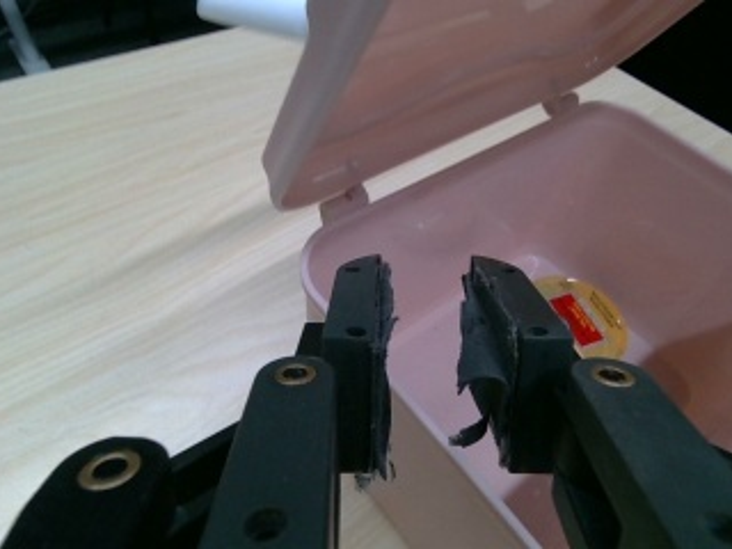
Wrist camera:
Operator: The red label located at (584,321): less than 700 millimeters from camera? Return a boolean.
Robot: True
Operator: Which of the two, the point at (511,152) or the point at (611,172), is further from the camera?
Robot: point at (611,172)
Operator: Compute the depth difference, the point at (691,403) minus the point at (380,495). [millimetres] Leave out the unit.
Robot: 60
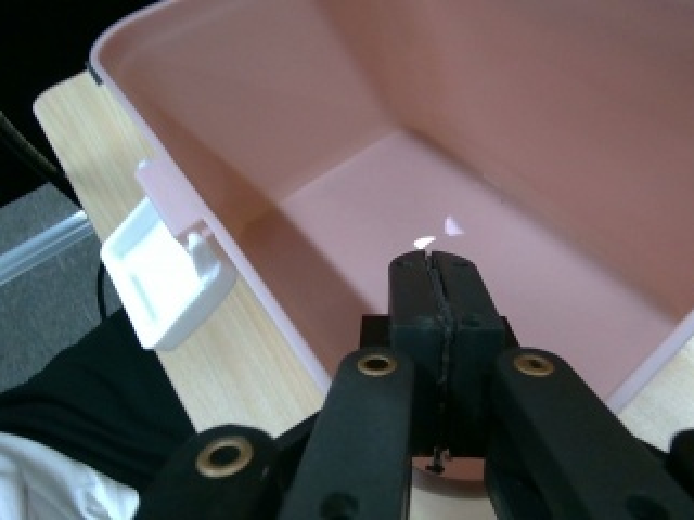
Operator: The white latch located at (161,274): less than 80 millimeters from camera? Return a boolean.
Robot: False
Operator: Which of the two, the empty box located at (536,131) or the point at (113,161), is further from the camera?
Robot: point at (113,161)
